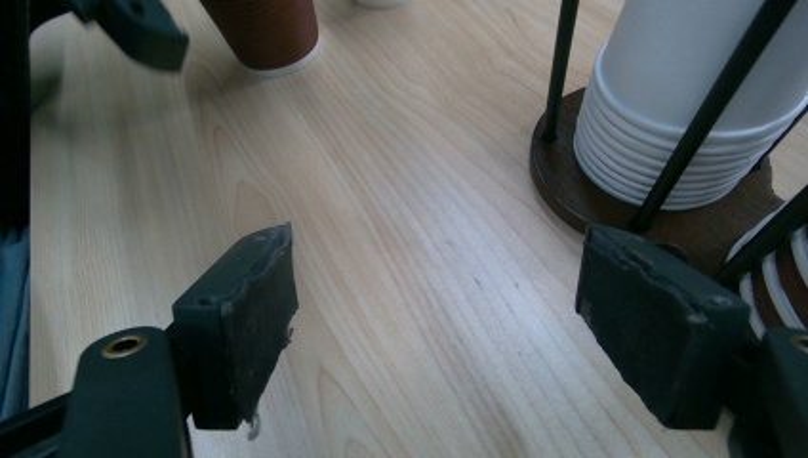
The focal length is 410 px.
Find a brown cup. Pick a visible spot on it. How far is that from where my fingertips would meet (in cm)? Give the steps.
Where the fingertips would meet: pixel (435, 260), depth ≈ 11.2 cm
Brown cup: pixel (267, 27), depth ≈ 27.1 cm
Forward = object depth - fingertip depth = 27.1 - 11.2 = 15.9 cm
Right of the fingertips ≈ -9.7 cm
Down from the fingertips ≈ -14.1 cm
Distance = sqrt(forward^2 + right^2 + down^2) = sqrt(15.9^2 + (-9.7)^2 + (-14.1)^2) = 23.4 cm
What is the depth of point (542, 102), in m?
0.25
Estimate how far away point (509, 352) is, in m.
0.17
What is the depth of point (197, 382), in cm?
6.8
